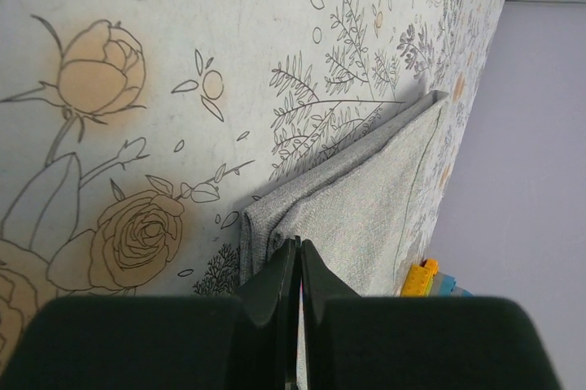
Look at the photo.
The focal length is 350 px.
1. Could you work out how far sideways the hand has to go to line up with the grey cloth at (340, 206) (inches)? Format: JSON Count right as positive.
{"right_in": 0.8}
2. Along the tool's pointing axis, how far past the tip is the grey cloth at (340, 206) (inches)? Format: JSON
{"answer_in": 1.2}
